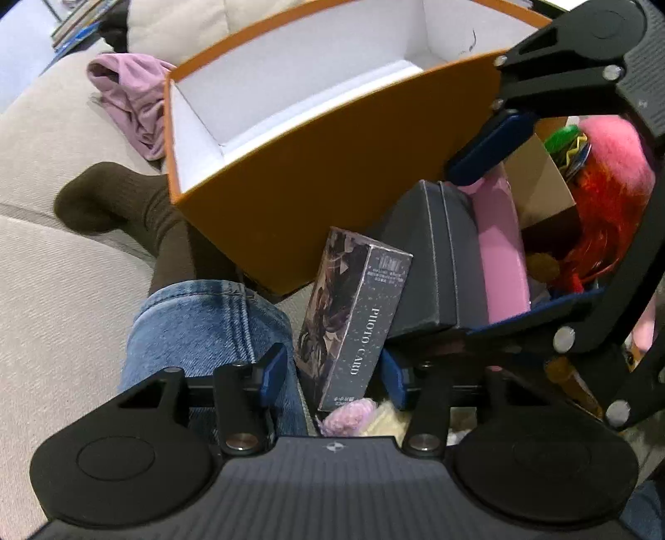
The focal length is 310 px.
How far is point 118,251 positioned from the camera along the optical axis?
25.8cm

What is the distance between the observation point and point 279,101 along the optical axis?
0.908ft

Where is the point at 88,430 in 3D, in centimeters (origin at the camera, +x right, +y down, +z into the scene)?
(-6.0, 3.6, 5.0)

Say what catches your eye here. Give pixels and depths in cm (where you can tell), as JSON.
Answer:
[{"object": "pink case", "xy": [503, 249], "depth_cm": 13.7}, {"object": "lilac cloth", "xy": [129, 92], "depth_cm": 29.5}, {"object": "empty orange box", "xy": [333, 187]}, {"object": "beige sofa", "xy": [62, 291]}, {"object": "dark sock", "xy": [112, 208], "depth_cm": 23.9}, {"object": "dark grey case", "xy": [437, 258], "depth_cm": 13.0}]

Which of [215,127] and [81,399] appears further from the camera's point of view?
[215,127]

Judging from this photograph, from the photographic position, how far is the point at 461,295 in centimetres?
13.0

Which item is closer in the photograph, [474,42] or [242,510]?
[242,510]

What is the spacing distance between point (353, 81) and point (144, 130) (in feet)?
0.982

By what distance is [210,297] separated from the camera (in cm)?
17.3

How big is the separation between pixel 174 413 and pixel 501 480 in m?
0.079

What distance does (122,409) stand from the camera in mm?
62

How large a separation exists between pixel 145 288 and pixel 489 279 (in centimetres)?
29.4

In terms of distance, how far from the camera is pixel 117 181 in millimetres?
238

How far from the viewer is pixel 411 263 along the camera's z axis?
14.2cm

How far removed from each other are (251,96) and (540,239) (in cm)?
27.9

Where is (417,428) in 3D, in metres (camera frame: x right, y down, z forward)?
(0.019, 0.035, 0.066)

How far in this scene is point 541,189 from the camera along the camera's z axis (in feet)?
0.484

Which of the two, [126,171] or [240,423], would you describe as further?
[126,171]
